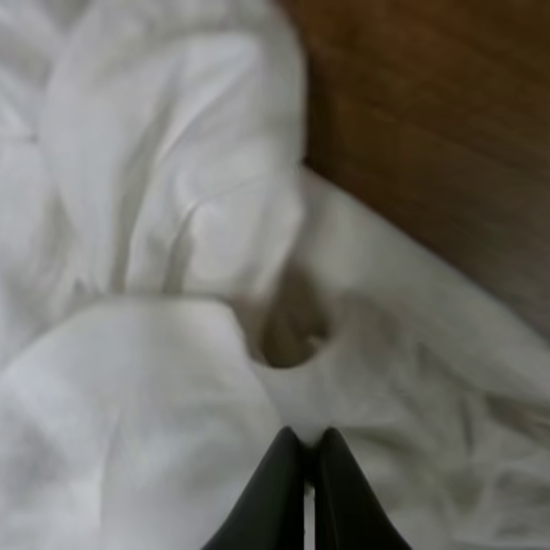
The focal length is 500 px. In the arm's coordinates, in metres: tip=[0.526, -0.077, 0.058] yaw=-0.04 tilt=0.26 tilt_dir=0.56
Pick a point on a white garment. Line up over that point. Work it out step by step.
White garment: pixel (71, 193)
Spot straight below the gripper: (269, 328)
Error right in the image ~ -0.051 m
Error up in the image ~ 0.042 m
Image right, in the arm's axes = (cos(yaw), sin(yaw)) = (cos(-0.04), sin(-0.04)) = (0.999, -0.040)
Image up, in the arm's axes = (-sin(yaw), cos(yaw)) = (0.040, 0.999)
Move = error right * image right + error up * image up = -0.051 * (0.999, -0.040) + 0.042 * (0.040, 0.999) = (-0.049, 0.044) m
New position = tip + move = (0.526, -0.077) + (-0.049, 0.044) = (0.477, -0.033) m
Length of the move = sqrt((-0.049)**2 + 0.044**2) = 0.066 m
Already lined up (within 0.02 m)? 0.066 >= 0.02, so no
